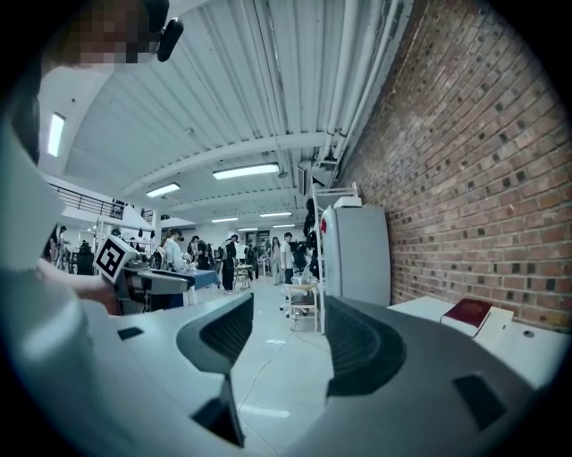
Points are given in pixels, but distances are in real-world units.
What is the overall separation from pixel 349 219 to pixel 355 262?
39.1cm

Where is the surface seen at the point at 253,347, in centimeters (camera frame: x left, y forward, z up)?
(40.0, 126.6, -139.9)

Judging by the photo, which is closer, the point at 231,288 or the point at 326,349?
the point at 326,349

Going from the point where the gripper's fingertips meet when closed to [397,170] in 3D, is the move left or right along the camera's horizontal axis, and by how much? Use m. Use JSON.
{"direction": "right", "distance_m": 0.977}

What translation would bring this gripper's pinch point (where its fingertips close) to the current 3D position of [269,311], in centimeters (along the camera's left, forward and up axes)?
(32.6, 218.0, -149.5)

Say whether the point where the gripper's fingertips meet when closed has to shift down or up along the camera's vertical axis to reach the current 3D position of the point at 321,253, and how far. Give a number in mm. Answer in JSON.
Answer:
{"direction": "down", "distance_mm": 245}

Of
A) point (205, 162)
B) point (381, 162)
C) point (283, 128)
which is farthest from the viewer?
point (205, 162)

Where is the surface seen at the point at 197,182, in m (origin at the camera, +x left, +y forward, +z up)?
(2.247, 2.938, 1.185)

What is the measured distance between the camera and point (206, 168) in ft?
8.171

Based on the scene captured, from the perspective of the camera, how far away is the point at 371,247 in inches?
43.22

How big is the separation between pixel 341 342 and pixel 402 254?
133.3 centimetres

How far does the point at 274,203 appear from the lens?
3.982 m

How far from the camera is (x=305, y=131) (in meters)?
1.886

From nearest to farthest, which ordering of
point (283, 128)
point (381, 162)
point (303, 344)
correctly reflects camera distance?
point (381, 162), point (303, 344), point (283, 128)

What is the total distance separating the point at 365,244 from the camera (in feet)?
3.628

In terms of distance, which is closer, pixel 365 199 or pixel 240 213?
pixel 365 199

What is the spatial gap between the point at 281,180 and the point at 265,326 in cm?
311.3

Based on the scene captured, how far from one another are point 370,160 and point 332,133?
1.907ft

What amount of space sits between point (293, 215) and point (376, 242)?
10.209 feet

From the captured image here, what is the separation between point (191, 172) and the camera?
253.1 cm

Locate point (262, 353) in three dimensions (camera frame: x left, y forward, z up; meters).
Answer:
(0.275, 1.164, -1.379)

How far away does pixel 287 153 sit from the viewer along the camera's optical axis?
94.08 inches

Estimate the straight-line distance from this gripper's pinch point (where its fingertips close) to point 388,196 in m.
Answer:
1.481

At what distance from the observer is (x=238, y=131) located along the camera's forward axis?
1797mm

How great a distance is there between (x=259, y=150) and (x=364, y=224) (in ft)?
6.258

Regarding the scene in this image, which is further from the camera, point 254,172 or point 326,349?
point 254,172

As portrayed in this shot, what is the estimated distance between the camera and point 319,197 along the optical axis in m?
1.829
